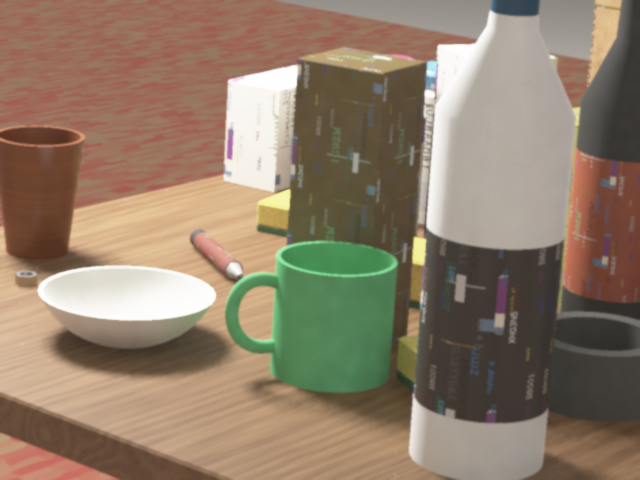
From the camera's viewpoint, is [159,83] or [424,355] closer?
[424,355]

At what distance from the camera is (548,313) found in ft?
4.219

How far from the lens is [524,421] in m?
1.296

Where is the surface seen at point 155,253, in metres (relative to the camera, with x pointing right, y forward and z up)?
(-0.141, 1.749, -0.012)

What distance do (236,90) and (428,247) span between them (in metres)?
0.715

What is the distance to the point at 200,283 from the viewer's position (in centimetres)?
155.9

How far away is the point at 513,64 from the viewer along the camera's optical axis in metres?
1.243

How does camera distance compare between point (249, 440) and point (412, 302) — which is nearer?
point (249, 440)

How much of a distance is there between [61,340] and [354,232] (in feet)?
0.763

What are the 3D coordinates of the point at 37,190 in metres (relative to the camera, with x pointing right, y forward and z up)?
(-0.234, 1.686, 0.041)

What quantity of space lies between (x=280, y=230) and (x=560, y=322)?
40.7cm

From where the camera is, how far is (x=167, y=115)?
5.644 m

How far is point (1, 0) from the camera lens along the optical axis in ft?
23.947

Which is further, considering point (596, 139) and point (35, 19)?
point (35, 19)

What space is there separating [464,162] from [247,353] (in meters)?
0.326

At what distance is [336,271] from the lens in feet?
4.937

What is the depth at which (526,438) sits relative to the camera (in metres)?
1.301
